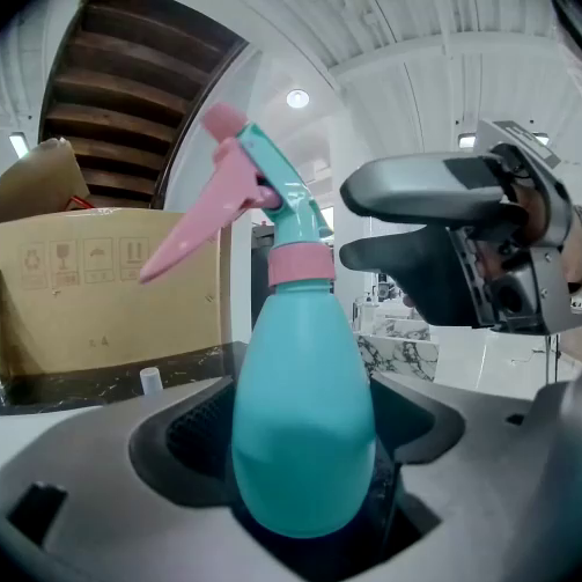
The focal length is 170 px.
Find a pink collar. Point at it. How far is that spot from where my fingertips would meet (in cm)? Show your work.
Where the fingertips would meet: pixel (311, 373), depth: about 11.0 cm
Pink collar: pixel (300, 265), depth: about 6.7 cm
Forward = object depth - fingertip depth = 6.7 - 11.0 = -4.3 cm
Right of the fingertips: about -0.8 cm
Down from the fingertips: about -6.4 cm
Straight-line distance = sqrt(forward^2 + right^2 + down^2) = sqrt((-4.3)^2 + (-0.8)^2 + (-6.4)^2) = 7.8 cm
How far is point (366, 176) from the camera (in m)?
0.063
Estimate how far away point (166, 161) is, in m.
1.104
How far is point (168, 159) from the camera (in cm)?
109.7
